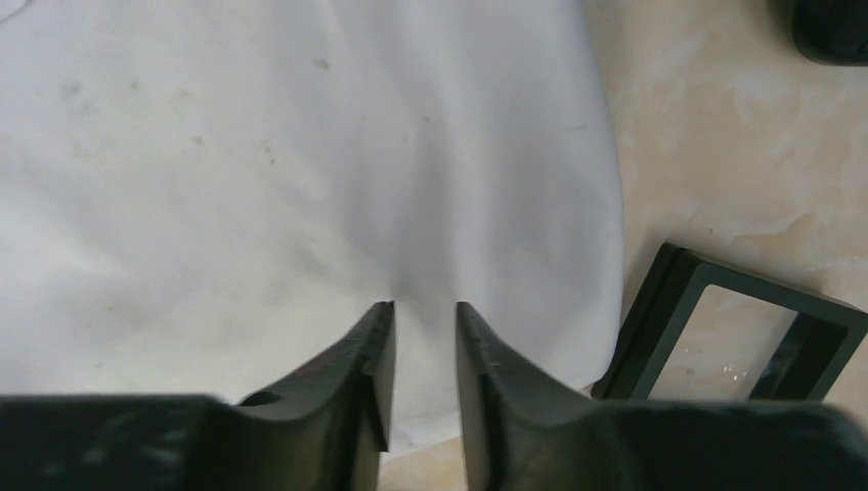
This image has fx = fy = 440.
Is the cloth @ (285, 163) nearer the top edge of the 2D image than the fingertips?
yes

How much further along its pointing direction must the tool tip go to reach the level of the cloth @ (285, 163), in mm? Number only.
41

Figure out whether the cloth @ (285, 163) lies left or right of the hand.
left

